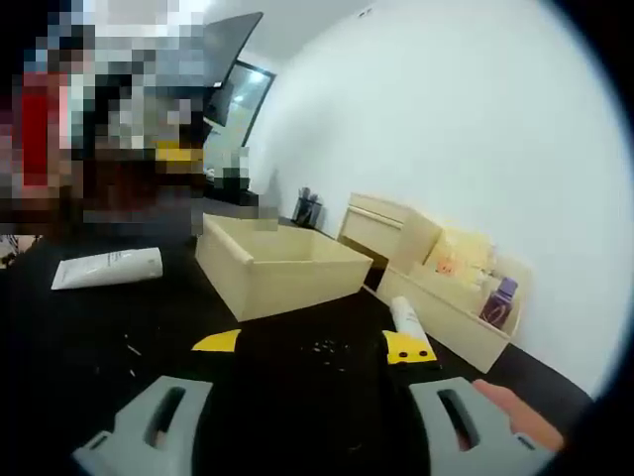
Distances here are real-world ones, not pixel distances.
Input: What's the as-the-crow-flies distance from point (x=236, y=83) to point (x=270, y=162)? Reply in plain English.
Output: ~1668 mm
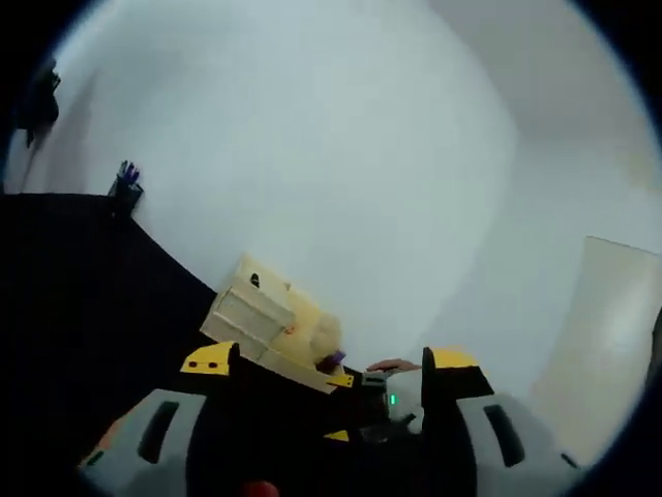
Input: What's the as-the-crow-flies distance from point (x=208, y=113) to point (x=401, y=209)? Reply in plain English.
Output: ~651 mm
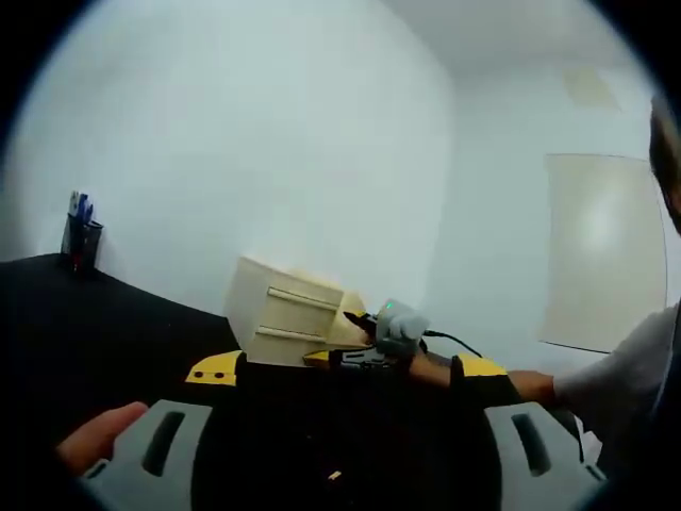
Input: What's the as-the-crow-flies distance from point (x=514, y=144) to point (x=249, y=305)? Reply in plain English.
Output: ~1171 mm
